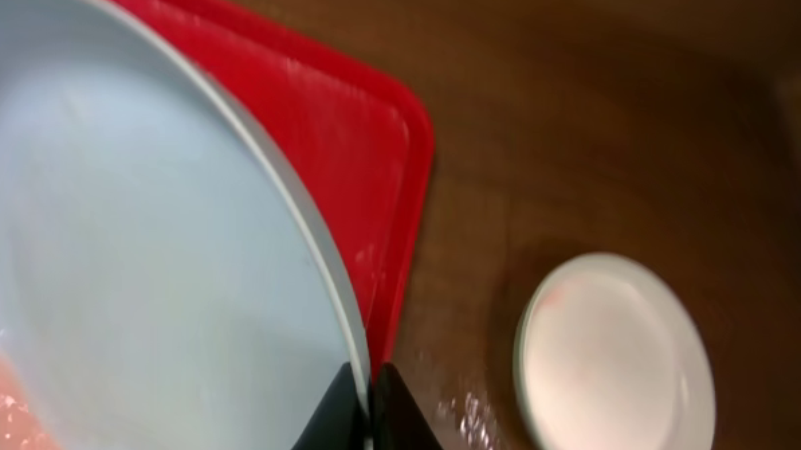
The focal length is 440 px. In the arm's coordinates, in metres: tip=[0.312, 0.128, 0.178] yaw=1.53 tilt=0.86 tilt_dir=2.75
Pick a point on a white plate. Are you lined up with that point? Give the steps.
White plate: at (615, 386)
Going straight down, the gripper lands at: (253, 387)
Error right in the picture ~ 0.283 m
Error up in the picture ~ 0.002 m
Picture right, in the arm's axes = (cos(yaw), sin(yaw)) = (cos(1.53), sin(1.53)) = (0.041, 0.999)
Picture up, in the arm's axes = (-sin(yaw), cos(yaw)) = (-0.999, 0.041)
Move = error right * picture right + error up * picture up = 0.283 * (0.041, 0.999) + 0.002 * (-0.999, 0.041) = (0.010, 0.283) m
Target = tip + move = (0.312, 0.128) + (0.010, 0.283) = (0.322, 0.411) m
Distance to move = sqrt(0.010**2 + 0.283**2) = 0.283 m
Lined up (within 0.02 m)? 0.283 >= 0.02, so no
